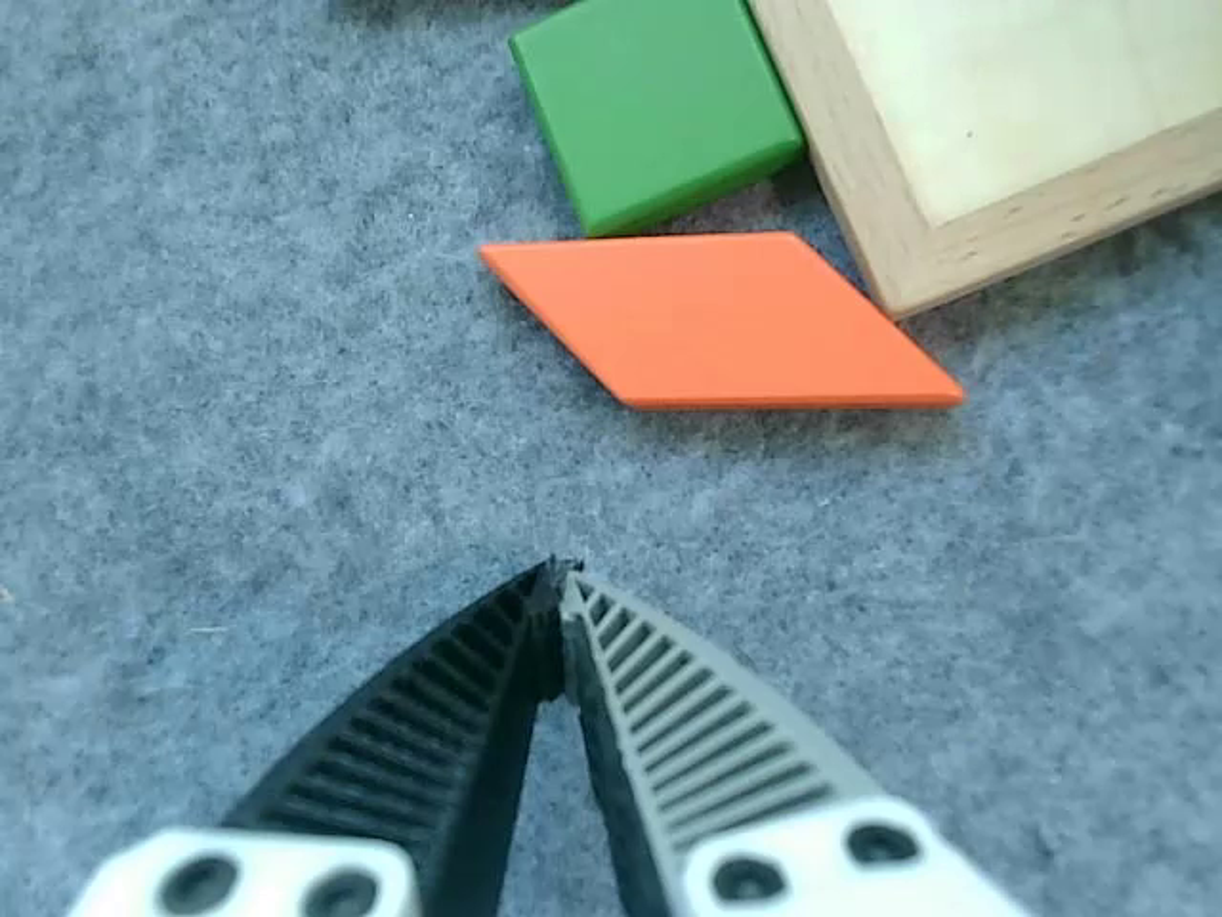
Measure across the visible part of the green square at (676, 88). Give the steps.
Physical size ≈ 3.5 cm
Opposite edges: (547, 143), (767, 50)
Size in pixels = sqrt((767 - 547)^2 + (143 - 50)^2) = 239 px
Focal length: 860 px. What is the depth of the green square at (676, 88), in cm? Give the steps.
Depth = focal length * physical size / size in pixels = 860 * 3.5 / 239 = 12.6 cm
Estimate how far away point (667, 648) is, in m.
0.107
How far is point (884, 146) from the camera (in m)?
0.125
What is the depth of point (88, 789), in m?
0.150
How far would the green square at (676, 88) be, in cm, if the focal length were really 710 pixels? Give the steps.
Depth = focal length * physical size / size in pixels = 710 * 3.5 / 239 = 10.4 cm
